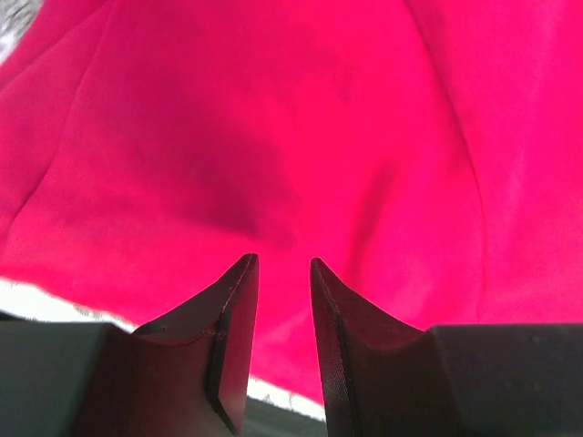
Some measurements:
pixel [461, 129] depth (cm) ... 12
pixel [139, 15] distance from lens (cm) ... 10
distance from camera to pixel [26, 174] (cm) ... 14
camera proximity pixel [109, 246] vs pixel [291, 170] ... pixel [291, 170]
